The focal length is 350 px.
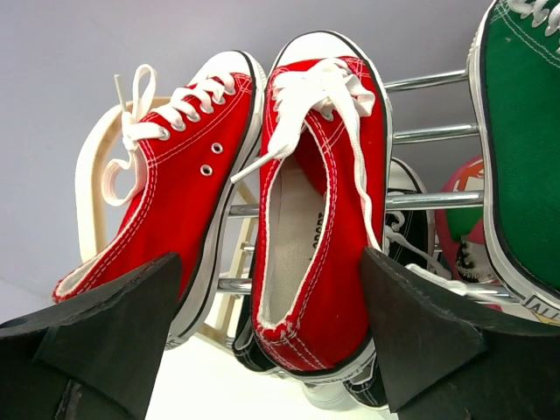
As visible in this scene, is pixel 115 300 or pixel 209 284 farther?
pixel 209 284

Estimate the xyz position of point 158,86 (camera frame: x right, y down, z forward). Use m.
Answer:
(-0.121, -0.125, 0.339)

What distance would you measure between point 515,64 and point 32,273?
772 mm

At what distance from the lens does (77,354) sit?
0.074 m

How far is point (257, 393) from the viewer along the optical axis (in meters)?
0.510

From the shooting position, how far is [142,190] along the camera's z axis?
0.200 meters

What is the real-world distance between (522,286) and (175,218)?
0.175m

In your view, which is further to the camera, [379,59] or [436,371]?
[379,59]

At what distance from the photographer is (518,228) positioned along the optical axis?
0.146m

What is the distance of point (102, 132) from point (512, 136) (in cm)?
24.9

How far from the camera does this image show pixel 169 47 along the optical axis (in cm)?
31.0

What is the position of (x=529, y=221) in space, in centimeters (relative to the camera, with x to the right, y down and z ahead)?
(10.3, 0.4, 14.2)

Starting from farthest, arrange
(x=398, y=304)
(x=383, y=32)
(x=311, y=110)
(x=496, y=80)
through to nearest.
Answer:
(x=383, y=32) → (x=496, y=80) → (x=311, y=110) → (x=398, y=304)

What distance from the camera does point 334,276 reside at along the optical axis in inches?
5.35

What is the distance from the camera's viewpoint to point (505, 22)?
21.4 cm

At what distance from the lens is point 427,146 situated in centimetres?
37.4

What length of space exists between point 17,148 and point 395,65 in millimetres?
427
